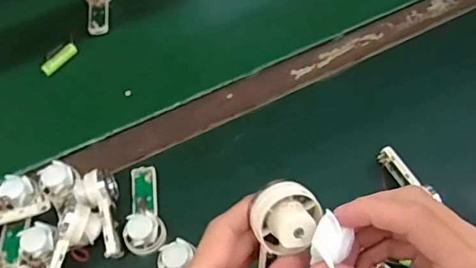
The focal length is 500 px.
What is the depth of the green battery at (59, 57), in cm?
63.6
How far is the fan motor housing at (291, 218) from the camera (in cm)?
28.4
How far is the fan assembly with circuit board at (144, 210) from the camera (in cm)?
51.2
